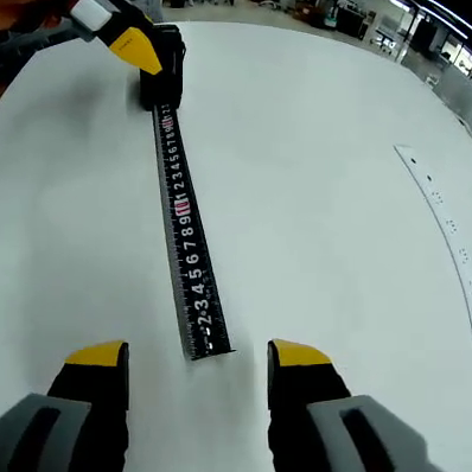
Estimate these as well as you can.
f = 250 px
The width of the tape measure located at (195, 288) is 2.6 cm.
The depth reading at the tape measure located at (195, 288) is 14.7 cm.
